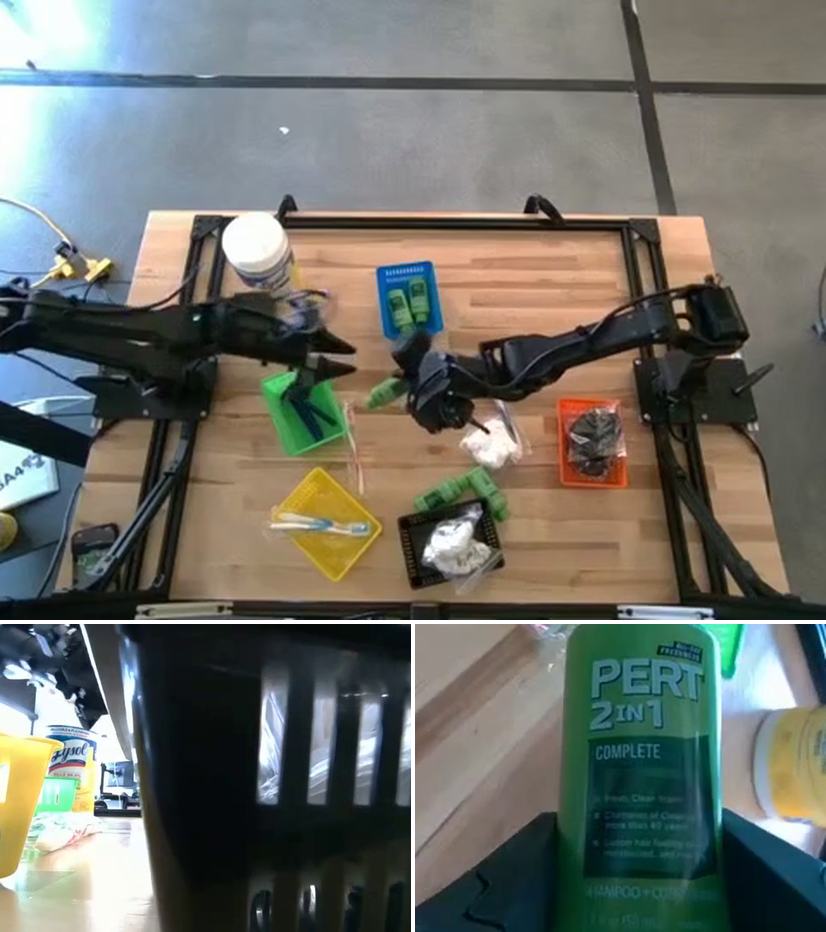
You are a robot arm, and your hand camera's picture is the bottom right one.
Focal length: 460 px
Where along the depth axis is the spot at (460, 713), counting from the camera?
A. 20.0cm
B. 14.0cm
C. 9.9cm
A. 20.0cm

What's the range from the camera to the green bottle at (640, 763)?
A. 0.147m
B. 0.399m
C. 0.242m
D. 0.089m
D. 0.089m

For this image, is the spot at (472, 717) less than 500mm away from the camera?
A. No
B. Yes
B. Yes

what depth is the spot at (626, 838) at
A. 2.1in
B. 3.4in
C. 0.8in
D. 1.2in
B. 3.4in

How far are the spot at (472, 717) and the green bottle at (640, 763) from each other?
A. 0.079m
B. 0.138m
B. 0.138m

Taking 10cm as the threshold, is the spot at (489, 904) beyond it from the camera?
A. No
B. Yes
A. No

